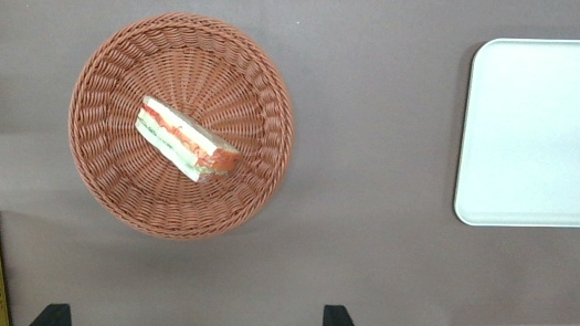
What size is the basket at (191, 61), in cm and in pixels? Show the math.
True span ≈ 29.4 cm
Edges: (100, 46), (261, 207)
Span in pixels = sqrt((261 - 100)^2 + (207 - 46)^2) = 228 px
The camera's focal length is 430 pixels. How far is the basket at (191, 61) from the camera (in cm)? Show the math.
Depth = focal length * true span / span in pixels = 430 * 29.4 / 228 = 55.4 cm
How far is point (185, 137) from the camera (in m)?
0.518
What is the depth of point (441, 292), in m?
0.661
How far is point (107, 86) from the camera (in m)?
0.580
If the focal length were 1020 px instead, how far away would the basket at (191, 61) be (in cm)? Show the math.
Depth = focal length * true span / span in pixels = 1020 * 29.4 / 228 = 131.5 cm
